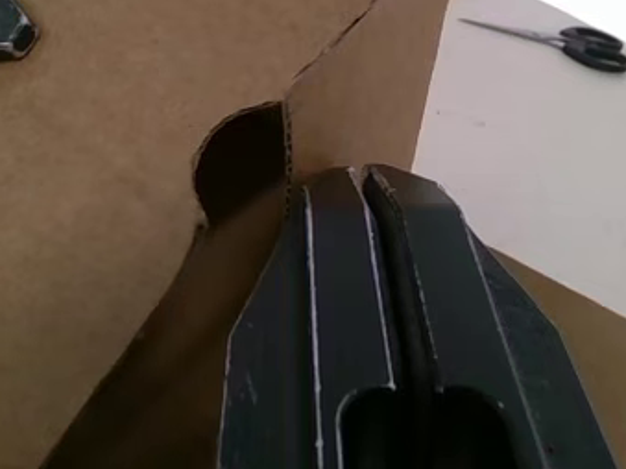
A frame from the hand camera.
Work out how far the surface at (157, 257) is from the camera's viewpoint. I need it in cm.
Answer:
8.6 cm
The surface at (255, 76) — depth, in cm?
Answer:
8.9 cm
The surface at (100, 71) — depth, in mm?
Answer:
95 mm
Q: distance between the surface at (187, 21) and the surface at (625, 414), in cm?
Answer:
7.6 cm
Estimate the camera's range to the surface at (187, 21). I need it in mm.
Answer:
94 mm
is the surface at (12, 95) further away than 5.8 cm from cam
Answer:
yes
